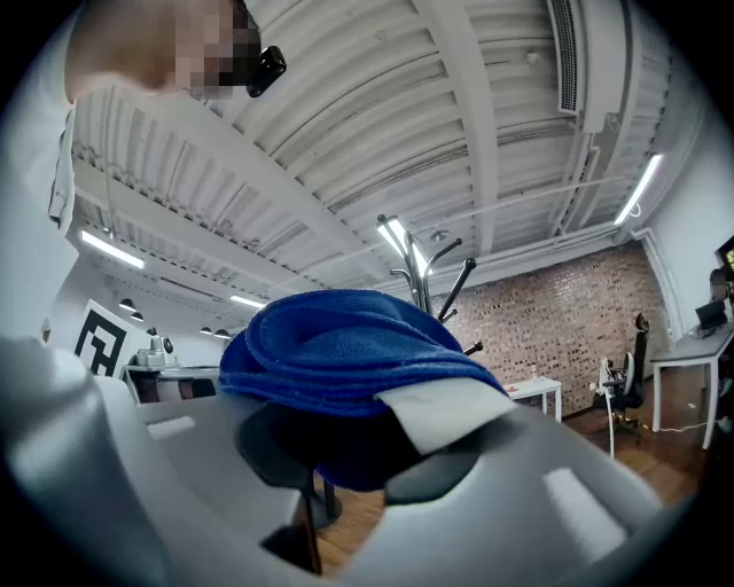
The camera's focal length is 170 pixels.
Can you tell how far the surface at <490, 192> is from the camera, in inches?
It's roughly 50.3in from the lens.
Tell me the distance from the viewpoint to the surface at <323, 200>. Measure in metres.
The camera is 1.668m from the surface at <323, 200>.
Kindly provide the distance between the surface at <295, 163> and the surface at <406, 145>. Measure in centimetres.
Just about 95.6cm.
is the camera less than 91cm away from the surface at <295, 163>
No.
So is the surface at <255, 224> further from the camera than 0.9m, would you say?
Yes.
